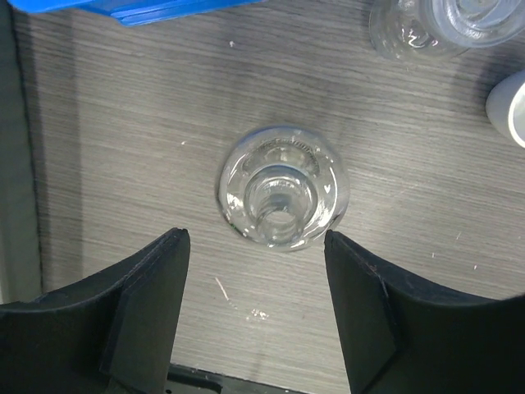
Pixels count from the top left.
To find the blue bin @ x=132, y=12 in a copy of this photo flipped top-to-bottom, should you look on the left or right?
Left

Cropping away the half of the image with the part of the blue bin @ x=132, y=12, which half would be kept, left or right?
Right

